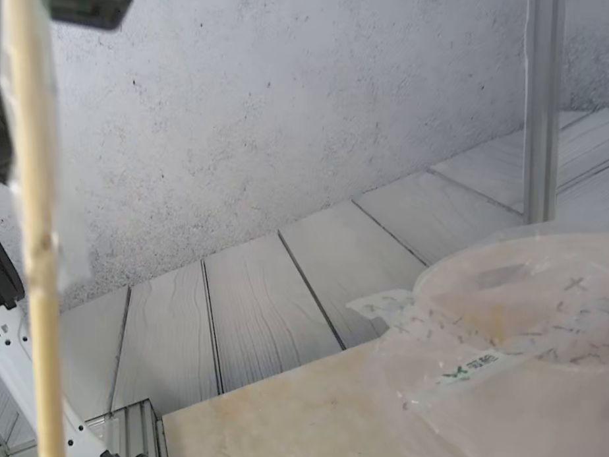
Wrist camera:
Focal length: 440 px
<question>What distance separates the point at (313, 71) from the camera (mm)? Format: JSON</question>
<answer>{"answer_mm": 698}</answer>
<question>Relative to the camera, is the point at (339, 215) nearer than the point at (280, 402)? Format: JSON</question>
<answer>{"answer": false}</answer>
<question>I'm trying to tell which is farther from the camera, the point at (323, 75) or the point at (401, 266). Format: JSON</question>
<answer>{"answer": "point at (401, 266)"}</answer>
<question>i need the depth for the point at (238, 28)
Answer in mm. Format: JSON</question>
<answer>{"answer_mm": 643}</answer>
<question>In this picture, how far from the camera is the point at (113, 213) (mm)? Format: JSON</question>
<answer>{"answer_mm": 630}</answer>
